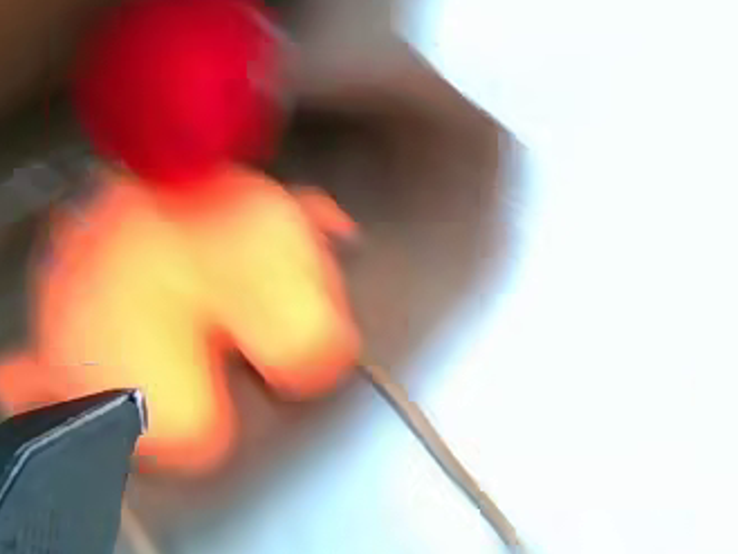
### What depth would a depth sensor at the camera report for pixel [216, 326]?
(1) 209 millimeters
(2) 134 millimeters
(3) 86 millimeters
1

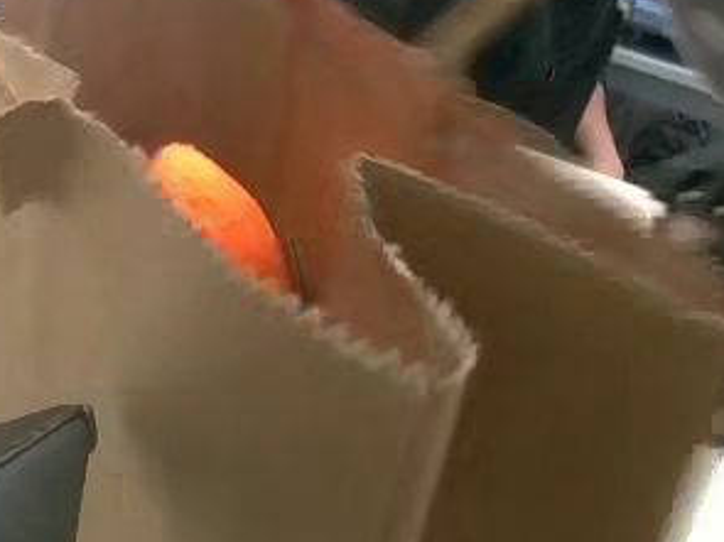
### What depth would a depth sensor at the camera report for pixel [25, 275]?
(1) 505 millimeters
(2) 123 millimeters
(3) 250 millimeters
2

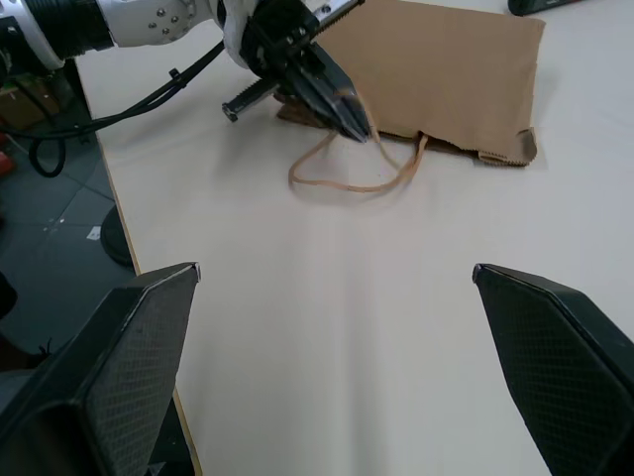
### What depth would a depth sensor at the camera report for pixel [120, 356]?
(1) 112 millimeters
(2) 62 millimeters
2

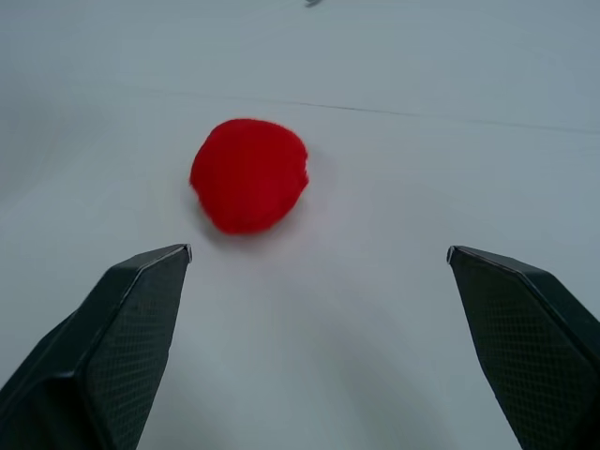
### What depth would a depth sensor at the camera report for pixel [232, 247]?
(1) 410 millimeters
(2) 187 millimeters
2

